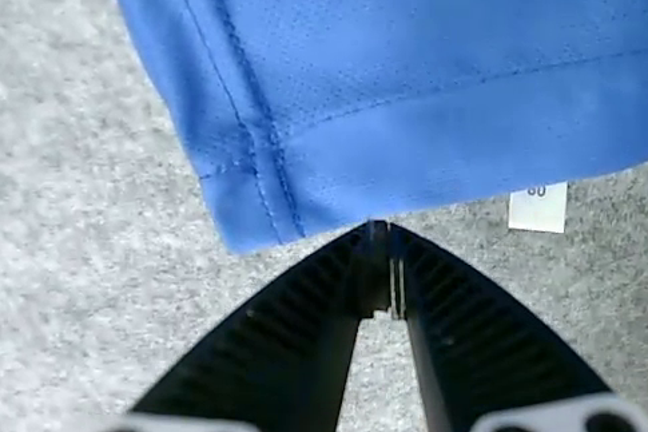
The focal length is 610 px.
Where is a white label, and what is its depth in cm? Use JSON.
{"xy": [537, 206], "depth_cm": 16.2}
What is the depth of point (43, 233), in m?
0.166
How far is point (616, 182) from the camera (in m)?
0.158
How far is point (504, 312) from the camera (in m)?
0.100
